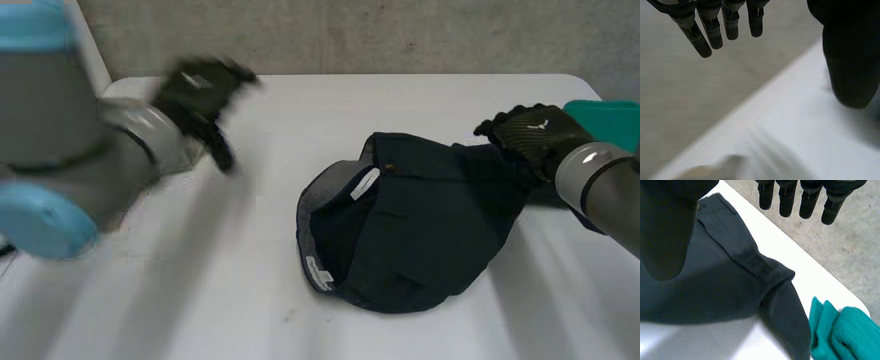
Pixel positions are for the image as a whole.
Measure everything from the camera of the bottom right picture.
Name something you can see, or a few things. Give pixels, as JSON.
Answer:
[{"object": "navy cloth", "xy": [726, 280]}]

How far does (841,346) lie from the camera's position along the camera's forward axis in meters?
0.27

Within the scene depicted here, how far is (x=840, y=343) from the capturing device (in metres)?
0.27

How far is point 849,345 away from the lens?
10.45 inches

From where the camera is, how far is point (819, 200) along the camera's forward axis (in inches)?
20.77

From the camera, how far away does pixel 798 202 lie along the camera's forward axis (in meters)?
0.56

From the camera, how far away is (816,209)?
543 millimetres

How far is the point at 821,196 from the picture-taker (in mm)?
517

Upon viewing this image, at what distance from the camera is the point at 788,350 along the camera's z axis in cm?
23.6
